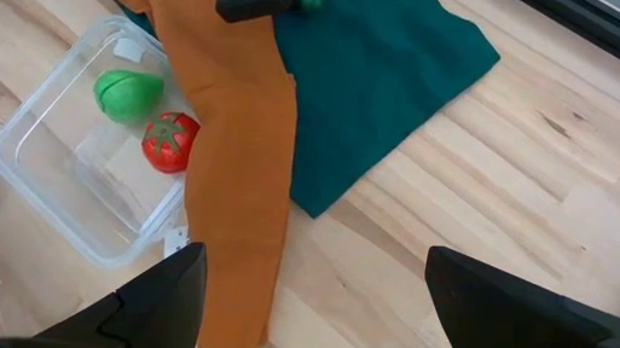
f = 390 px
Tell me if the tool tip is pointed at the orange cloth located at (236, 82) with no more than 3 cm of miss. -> No.
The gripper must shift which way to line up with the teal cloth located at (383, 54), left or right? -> Easy: right.
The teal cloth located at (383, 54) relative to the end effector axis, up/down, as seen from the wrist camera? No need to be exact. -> Shift 5 cm up to line up.
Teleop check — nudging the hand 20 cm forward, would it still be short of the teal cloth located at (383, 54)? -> Yes.
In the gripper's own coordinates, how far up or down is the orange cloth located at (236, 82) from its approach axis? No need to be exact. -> You'd move 3 cm up.
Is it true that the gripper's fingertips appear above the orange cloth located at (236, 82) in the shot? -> No.
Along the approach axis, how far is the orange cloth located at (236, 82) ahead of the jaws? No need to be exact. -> Roughly 22 cm ahead of the tips.
